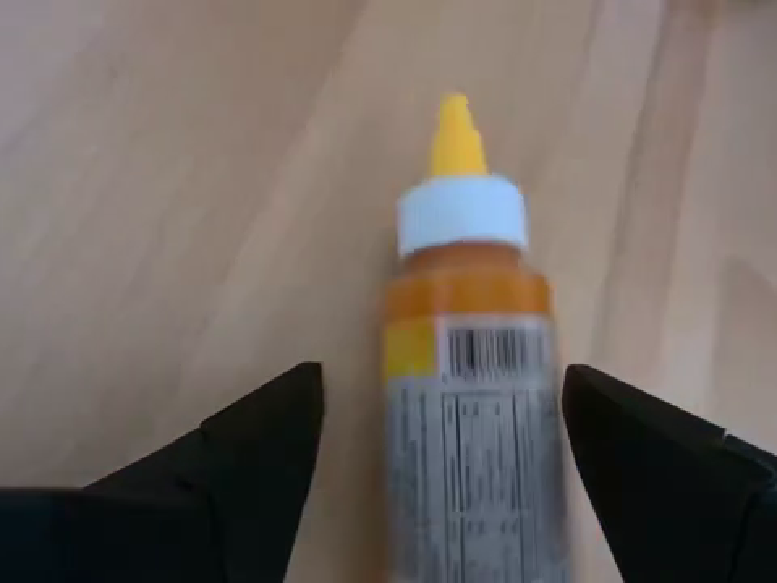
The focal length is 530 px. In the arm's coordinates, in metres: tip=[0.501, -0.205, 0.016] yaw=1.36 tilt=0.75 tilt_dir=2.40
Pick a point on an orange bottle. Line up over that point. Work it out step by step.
Orange bottle: pixel (470, 358)
Where the gripper would land: (441, 388)
Offset right in the picture ≈ -0.006 m, ignoring height (the point only appears right of the landing spot because of the viewpoint)
Offset up in the picture ≈ 0.003 m
Picture right, in the arm's axes = (cos(yaw), sin(yaw)) = (cos(1.36), sin(1.36)) = (0.209, 0.978)
Picture up, in the arm's axes = (-sin(yaw), cos(yaw)) = (-0.978, 0.209)
Move = offset right × picture right + offset up × picture up = -0.006 × (0.209, 0.978) + 0.003 × (-0.978, 0.209) = (-0.004, -0.005) m
Target = tip + move = (0.501, -0.205) + (-0.004, -0.005) = (0.497, -0.210) m
Distance to move = √((-0.004)² + (-0.005)²) = 0.006 m
Lined up before moving (within 0.02 m)? 0.006 < 0.02, so yes
